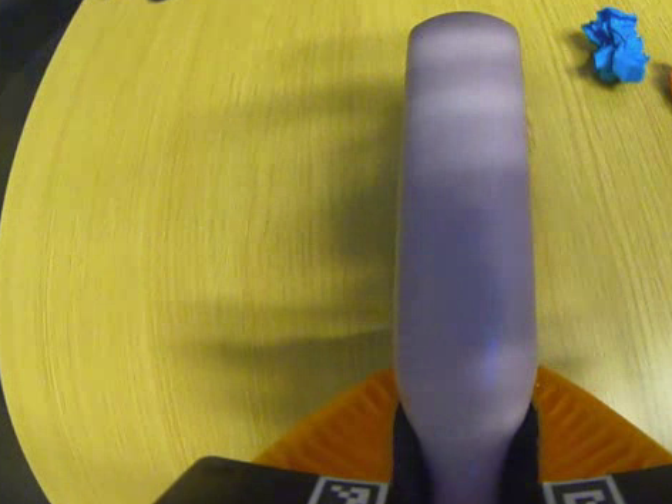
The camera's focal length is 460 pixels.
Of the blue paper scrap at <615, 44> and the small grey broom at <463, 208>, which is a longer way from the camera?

blue paper scrap

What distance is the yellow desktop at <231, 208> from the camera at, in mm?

238

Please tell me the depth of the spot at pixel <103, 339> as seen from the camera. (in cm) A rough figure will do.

25

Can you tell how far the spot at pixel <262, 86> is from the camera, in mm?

253

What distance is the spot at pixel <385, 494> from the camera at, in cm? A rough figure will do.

8

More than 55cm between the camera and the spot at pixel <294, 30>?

nope

